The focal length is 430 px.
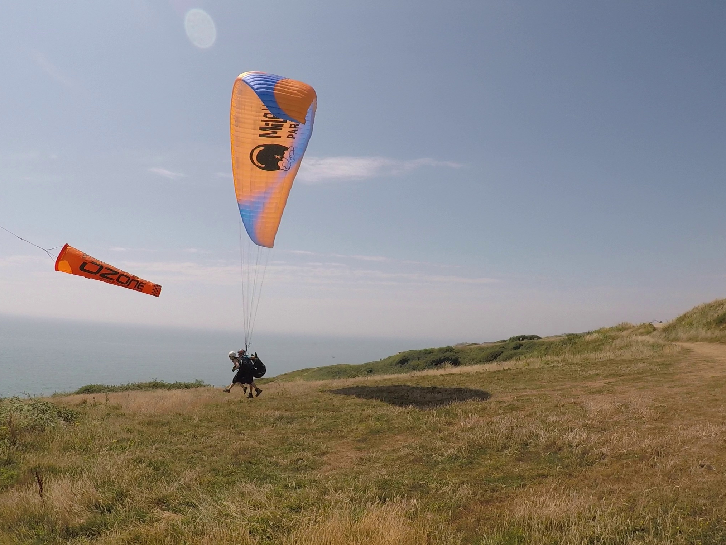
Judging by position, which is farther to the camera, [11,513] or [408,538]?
[11,513]

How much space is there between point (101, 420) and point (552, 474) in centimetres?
1387

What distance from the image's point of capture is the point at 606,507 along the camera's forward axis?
6.58 meters

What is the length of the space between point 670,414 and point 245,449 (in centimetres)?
1119

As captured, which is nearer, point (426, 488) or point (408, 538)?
point (408, 538)

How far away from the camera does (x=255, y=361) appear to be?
59.8ft

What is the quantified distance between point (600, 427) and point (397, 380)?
43.5 ft

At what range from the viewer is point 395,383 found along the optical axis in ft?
73.8

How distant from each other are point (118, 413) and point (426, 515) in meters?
13.5

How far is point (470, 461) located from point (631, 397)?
8.12 m

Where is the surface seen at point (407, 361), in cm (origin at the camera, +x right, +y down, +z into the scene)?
(554, 1152, 5664)

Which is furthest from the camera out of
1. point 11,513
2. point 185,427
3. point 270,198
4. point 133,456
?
point 270,198

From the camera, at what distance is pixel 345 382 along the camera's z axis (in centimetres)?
2361

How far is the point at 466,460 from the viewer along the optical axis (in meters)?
9.34

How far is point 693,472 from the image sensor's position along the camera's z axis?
7978 mm

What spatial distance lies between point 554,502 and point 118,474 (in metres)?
8.04

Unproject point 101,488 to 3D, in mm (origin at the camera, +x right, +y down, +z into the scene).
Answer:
(-4999, 4099, 7794)

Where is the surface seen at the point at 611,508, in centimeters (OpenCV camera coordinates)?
(350, 336, 649)

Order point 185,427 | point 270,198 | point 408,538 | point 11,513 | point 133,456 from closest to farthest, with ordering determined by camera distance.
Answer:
point 408,538 < point 11,513 < point 133,456 < point 185,427 < point 270,198

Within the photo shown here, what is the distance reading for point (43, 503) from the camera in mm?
6937

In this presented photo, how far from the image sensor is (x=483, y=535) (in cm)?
596

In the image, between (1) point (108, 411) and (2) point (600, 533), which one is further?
(1) point (108, 411)

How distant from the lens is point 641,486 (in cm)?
748
